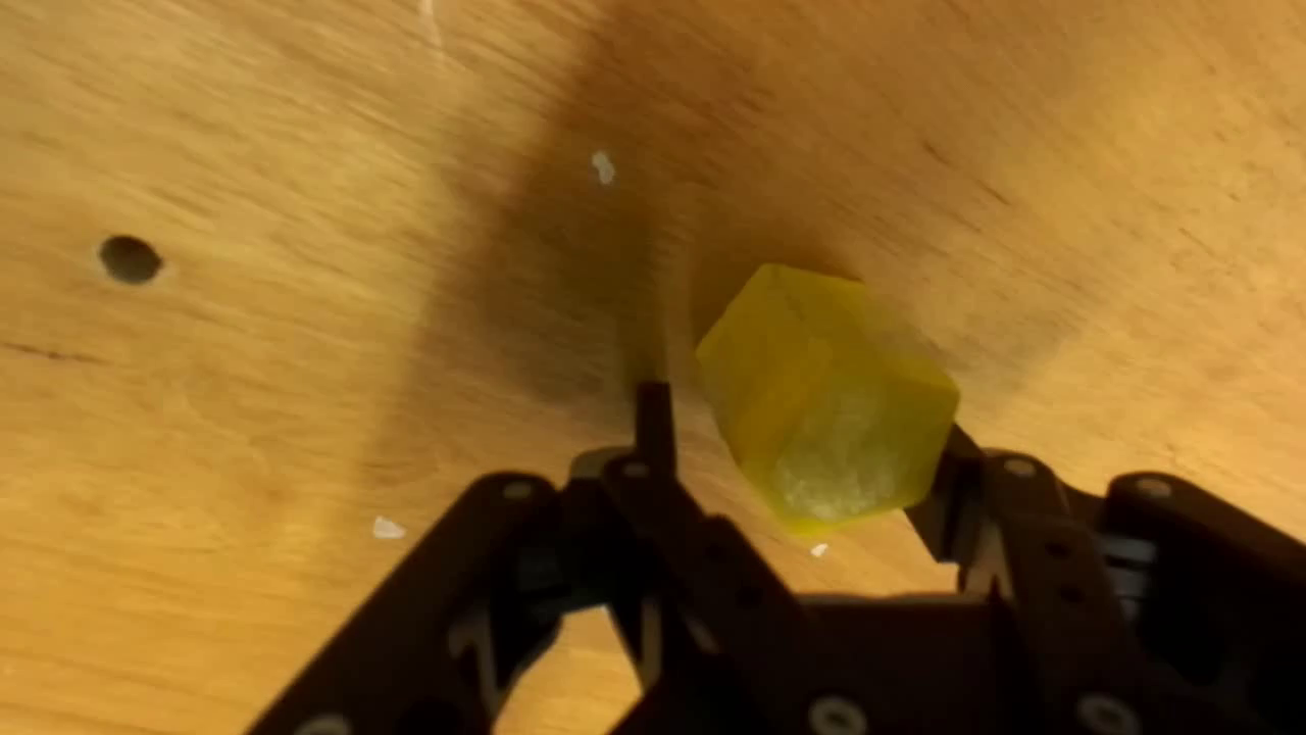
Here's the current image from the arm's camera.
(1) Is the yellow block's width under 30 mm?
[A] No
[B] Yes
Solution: A
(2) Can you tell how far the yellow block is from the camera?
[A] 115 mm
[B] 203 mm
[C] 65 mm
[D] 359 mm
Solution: A
